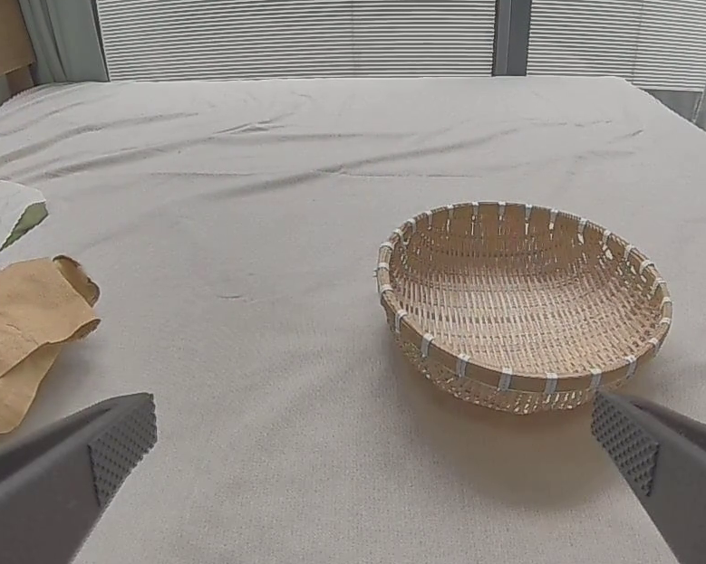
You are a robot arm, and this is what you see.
How far off is the surface at (363, 239) from whoever took this picture (cm)? No need to be exact. Use a full sentence.
=> Relative to the camera, the surface at (363, 239) sits at a depth of 61 cm.
I'd like to know which is nearer the camera: the surface at (53, 330) or the surface at (353, 339). Use a full sentence.
=> In this photo, of the surface at (53, 330) and the surface at (353, 339), the one closer to the camera is the surface at (53, 330).
depth of the surface at (541, 285)
Answer in cm. No need to be exact. Use a full sentence.
=> From where the picture was taken, the surface at (541, 285) is about 52 cm away.
Distance of the surface at (198, 417) from camera < 17 cm?
=> no
Give an estimate of the distance between the surface at (541, 285) and the surface at (155, 499). Answer in cm. No need to be exact. Use a full sentence.
=> In the real scene, the surface at (541, 285) and the surface at (155, 499) are separated by 43 cm, point to point.
Camera distance of the surface at (155, 499) (cm)? No need to be exact. Use a full sentence.
=> The surface at (155, 499) appears at a camera distance of 35 cm.
What's the camera depth reading for the surface at (424, 418) (cm)? No need to be exact. Use a full sentence.
=> The distance from the camera to the surface at (424, 418) is 40 cm.
